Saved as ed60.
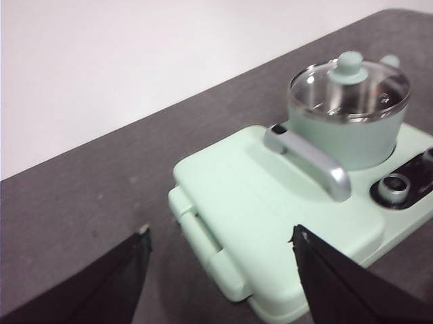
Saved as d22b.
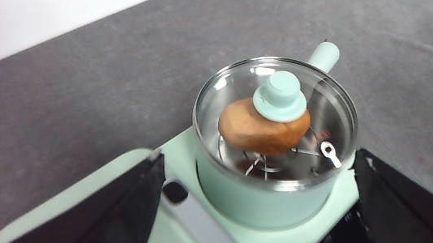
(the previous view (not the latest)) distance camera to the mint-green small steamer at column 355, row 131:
38.1 cm
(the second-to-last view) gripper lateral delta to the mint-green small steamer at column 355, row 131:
Right 16.4 cm
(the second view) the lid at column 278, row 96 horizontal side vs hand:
Right
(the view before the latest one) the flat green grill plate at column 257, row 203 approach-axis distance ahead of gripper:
23.0 cm
